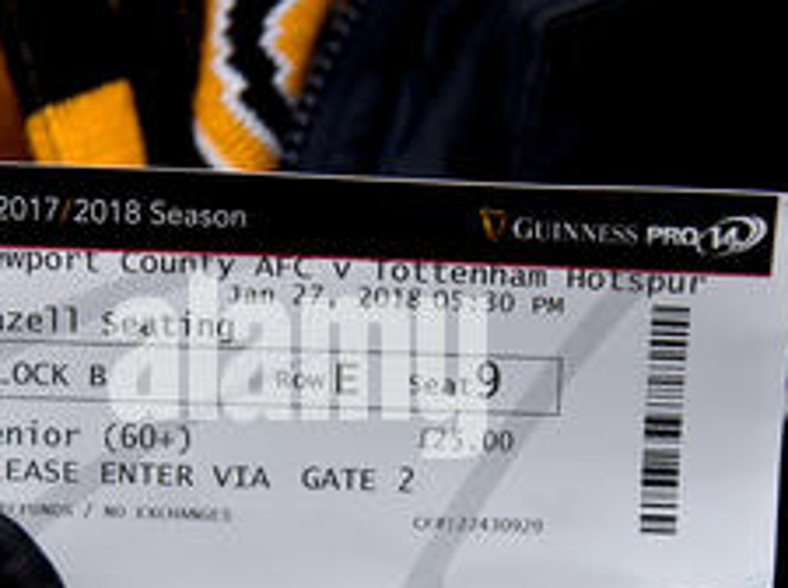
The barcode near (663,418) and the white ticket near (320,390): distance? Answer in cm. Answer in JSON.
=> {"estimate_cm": 5.1}
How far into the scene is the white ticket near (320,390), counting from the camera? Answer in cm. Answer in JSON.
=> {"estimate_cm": 32.2}
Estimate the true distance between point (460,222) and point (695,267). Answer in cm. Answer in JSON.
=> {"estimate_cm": 3.5}
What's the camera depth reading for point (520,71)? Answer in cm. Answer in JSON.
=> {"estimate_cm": 32.4}
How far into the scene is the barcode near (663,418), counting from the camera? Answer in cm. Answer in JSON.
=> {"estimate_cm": 32.5}
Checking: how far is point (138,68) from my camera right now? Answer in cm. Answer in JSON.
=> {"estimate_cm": 34.6}
